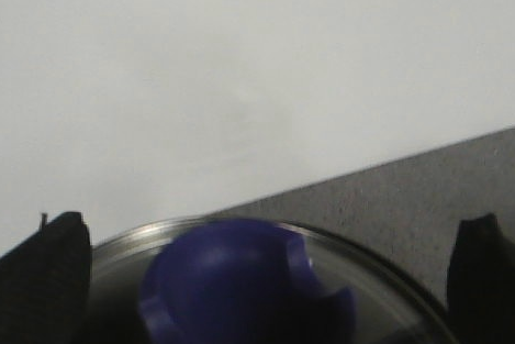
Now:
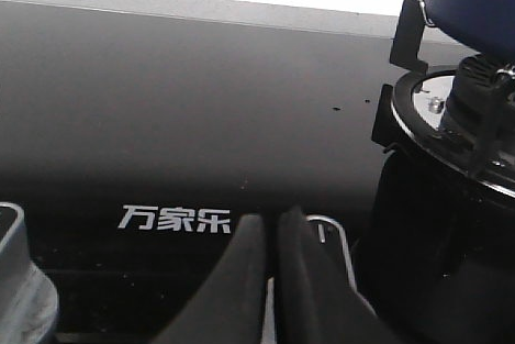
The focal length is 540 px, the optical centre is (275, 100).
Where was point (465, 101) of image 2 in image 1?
out of view
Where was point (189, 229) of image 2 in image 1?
out of view
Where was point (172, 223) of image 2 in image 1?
out of view
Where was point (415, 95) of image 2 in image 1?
out of view
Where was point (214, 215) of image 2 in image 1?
out of view
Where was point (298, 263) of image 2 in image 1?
on the gripper
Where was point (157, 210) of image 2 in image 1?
out of view
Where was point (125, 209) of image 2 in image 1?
out of view
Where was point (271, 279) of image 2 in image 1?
on the gripper
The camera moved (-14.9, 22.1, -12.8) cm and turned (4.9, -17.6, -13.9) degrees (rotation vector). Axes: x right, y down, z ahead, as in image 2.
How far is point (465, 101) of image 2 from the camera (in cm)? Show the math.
In image 1: out of view, so can't triangulate
Depth ≈ 31.3 cm
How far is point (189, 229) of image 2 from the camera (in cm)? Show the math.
In image 1: out of view, so can't triangulate
Depth ≈ 23.1 cm
